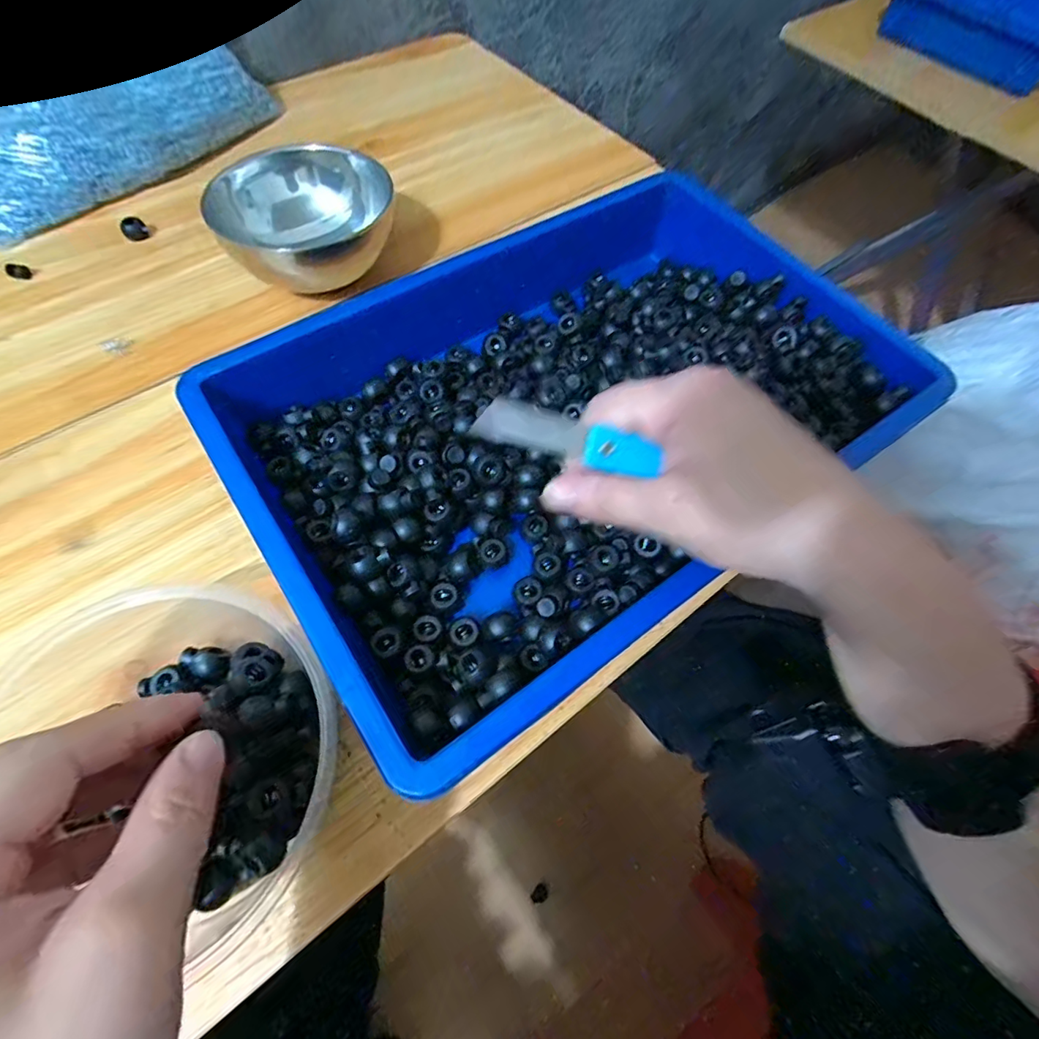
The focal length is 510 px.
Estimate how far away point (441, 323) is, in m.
0.274
